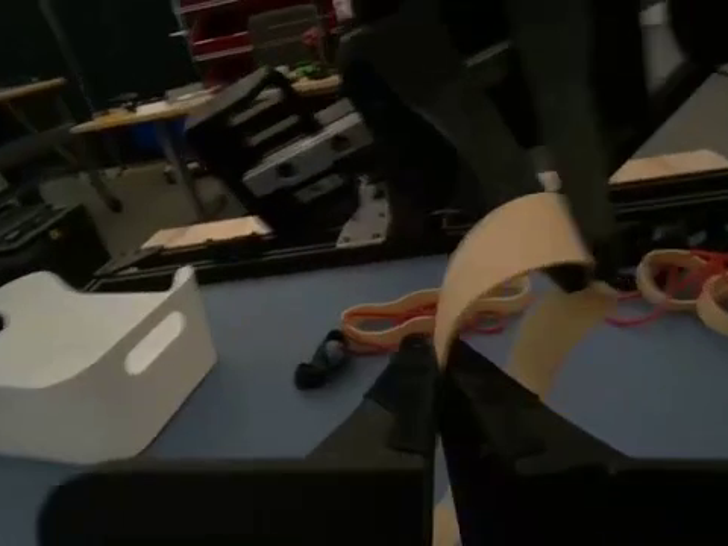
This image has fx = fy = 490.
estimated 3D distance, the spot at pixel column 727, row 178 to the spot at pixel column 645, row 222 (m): 0.111
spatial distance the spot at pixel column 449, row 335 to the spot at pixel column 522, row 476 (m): 0.034
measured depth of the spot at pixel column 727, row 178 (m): 0.448
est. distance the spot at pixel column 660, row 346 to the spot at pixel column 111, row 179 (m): 4.512
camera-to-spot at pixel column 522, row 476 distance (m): 0.058
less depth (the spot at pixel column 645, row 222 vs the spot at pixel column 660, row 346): spot at pixel column 660, row 346
